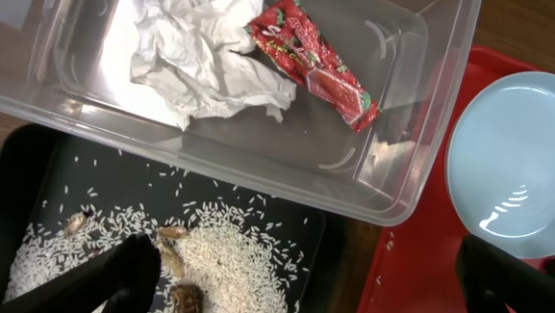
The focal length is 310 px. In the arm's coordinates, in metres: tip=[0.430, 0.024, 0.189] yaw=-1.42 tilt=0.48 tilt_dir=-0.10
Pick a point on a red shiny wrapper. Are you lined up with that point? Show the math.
Red shiny wrapper: pixel (313, 58)
Going straight down, the gripper lands at: (285, 196)
Offset right in the picture ≈ 0.027 m
Offset up in the picture ≈ 0.107 m
Picture right, in the arm's axes = (cos(yaw), sin(yaw)) = (cos(-1.42), sin(-1.42)) = (0.150, -0.989)
Picture up, in the arm's axes = (-sin(yaw), cos(yaw)) = (0.989, 0.150)
Move = offset right * picture right + offset up * picture up = 0.027 * (0.150, -0.989) + 0.107 * (0.989, 0.150) = (0.110, -0.011) m
New position = tip + move = (0.430, 0.024) + (0.110, -0.011) = (0.540, 0.013) m
Distance to move = sqrt(0.110^2 + (-0.011)^2) = 0.111 m
Lined up (within 0.02 m)? 0.111 >= 0.02, so no
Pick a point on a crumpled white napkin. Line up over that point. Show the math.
Crumpled white napkin: pixel (207, 43)
Going straight down, the gripper lands at: (285, 196)
Offset right in the picture ≈ -0.058 m
Offset up in the picture ≈ 0.109 m
Picture right, in the arm's axes = (cos(yaw), sin(yaw)) = (cos(-1.42), sin(-1.42)) = (0.150, -0.989)
Picture up, in the arm's axes = (-sin(yaw), cos(yaw)) = (0.989, 0.150)
Move = offset right * picture right + offset up * picture up = -0.058 * (0.150, -0.989) + 0.109 * (0.989, 0.150) = (0.099, 0.074) m
New position = tip + move = (0.430, 0.024) + (0.099, 0.074) = (0.529, 0.098) m
Distance to move = sqrt(0.099^2 + 0.074^2) = 0.124 m
Lined up before moving (within 0.02 m)? 0.124 >= 0.02, so no
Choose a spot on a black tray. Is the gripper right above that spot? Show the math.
Black tray: pixel (38, 169)
Going straight down, the gripper lands at: (285, 196)
Offset right in the picture ≈ -0.200 m
Offset up in the picture ≈ 0.008 m
Picture right, in the arm's axes = (cos(yaw), sin(yaw)) = (cos(-1.42), sin(-1.42)) = (0.150, -0.989)
Picture up, in the arm's axes = (-sin(yaw), cos(yaw)) = (0.989, 0.150)
Move = offset right * picture right + offset up * picture up = -0.200 * (0.150, -0.989) + 0.008 * (0.989, 0.150) = (-0.022, 0.199) m
New position = tip + move = (0.430, 0.024) + (-0.022, 0.199) = (0.408, 0.223) m
Distance to move = sqrt((-0.022)^2 + 0.199^2) = 0.200 m
Lined up (within 0.02 m)? 0.200 >= 0.02, so no
